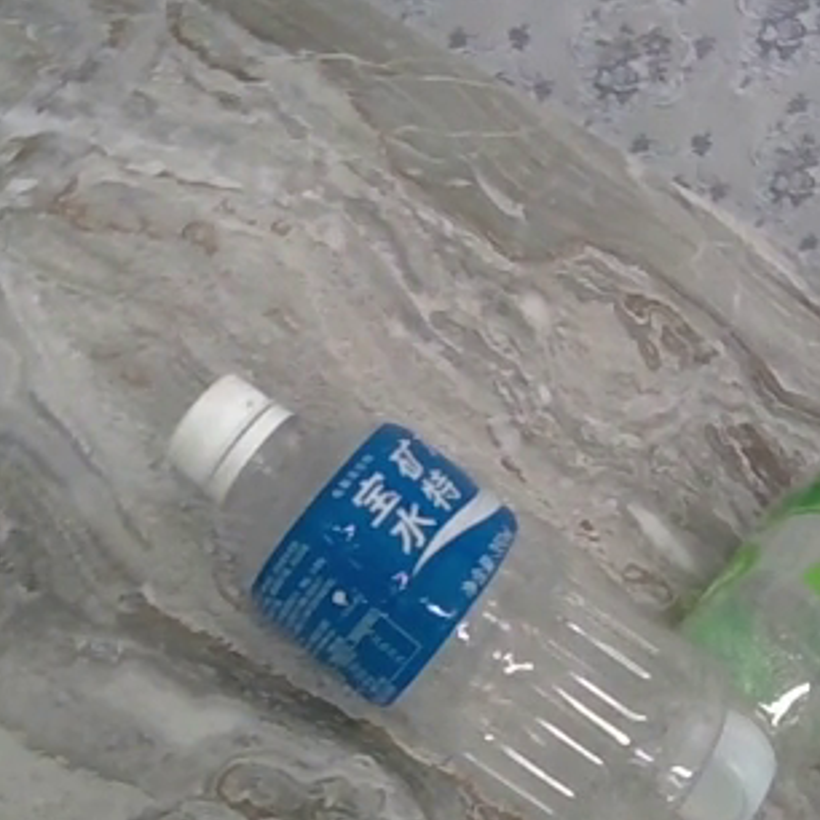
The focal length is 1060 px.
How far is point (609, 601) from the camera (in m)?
0.28
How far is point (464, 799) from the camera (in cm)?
28.9
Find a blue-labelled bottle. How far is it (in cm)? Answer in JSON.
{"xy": [518, 665], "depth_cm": 25.9}
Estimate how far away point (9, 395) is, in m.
0.30
